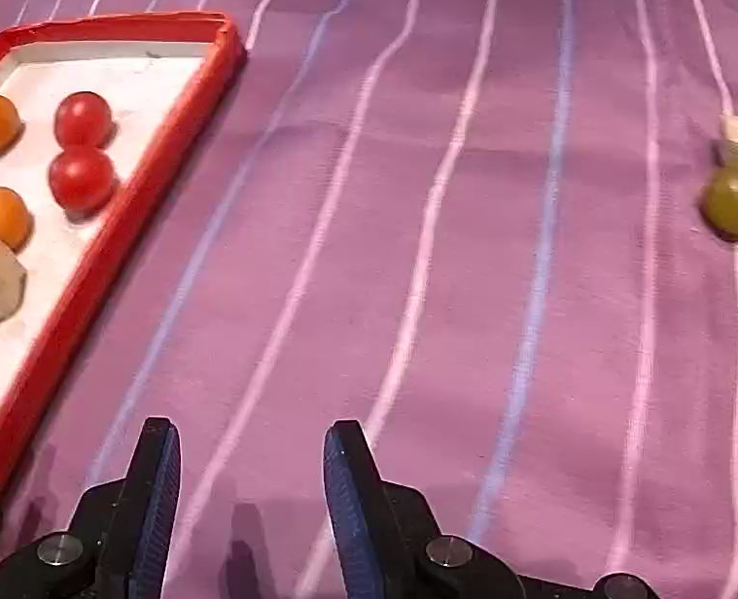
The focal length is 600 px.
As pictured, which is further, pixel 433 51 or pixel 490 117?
pixel 433 51

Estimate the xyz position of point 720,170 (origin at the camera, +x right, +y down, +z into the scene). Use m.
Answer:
(0.144, -0.048, 0.206)

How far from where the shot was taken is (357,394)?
198mm

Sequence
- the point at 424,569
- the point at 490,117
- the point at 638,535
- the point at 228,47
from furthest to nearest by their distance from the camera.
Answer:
the point at 228,47
the point at 490,117
the point at 638,535
the point at 424,569

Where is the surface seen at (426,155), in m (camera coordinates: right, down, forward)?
(0.025, -0.060, 0.246)

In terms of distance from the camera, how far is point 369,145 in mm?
251

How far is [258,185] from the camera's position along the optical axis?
24.6 centimetres

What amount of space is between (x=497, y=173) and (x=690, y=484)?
14.0 cm

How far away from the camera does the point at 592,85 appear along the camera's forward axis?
252 millimetres

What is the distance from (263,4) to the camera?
313mm

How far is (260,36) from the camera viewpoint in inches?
11.91

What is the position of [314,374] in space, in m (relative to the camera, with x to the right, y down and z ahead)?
(-0.018, 0.026, 0.204)

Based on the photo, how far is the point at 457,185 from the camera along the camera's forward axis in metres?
0.237

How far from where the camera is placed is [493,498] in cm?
17.3

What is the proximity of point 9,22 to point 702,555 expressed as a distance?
512mm

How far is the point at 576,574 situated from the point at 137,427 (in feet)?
0.508

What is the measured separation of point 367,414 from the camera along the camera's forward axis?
194mm

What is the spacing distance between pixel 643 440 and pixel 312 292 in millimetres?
129

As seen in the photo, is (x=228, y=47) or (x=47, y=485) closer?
(x=47, y=485)

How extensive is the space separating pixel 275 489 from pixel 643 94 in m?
0.229

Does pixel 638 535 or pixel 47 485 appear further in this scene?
pixel 47 485

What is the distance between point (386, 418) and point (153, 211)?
143 mm

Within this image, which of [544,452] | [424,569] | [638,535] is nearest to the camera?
[424,569]
